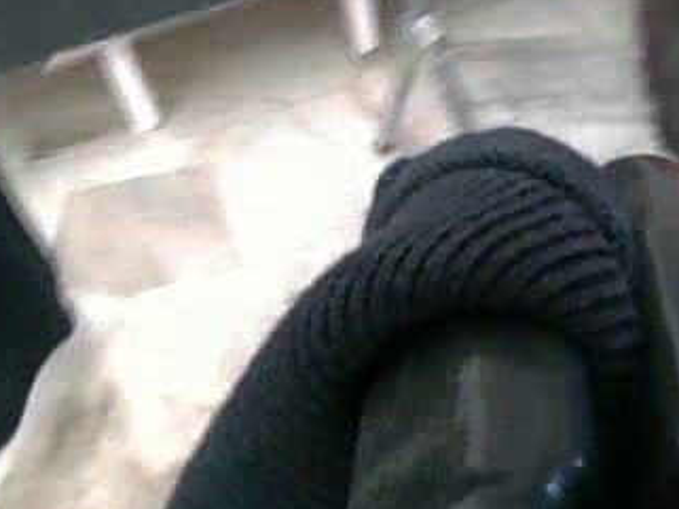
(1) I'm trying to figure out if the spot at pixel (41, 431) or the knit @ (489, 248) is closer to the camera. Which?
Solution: knit @ (489, 248)
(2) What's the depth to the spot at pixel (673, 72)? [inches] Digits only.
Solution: 38.6
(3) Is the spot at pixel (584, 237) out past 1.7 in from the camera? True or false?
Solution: True.
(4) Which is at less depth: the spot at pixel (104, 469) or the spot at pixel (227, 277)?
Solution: spot at pixel (104, 469)
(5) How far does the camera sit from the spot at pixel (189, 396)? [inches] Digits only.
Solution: 40.4
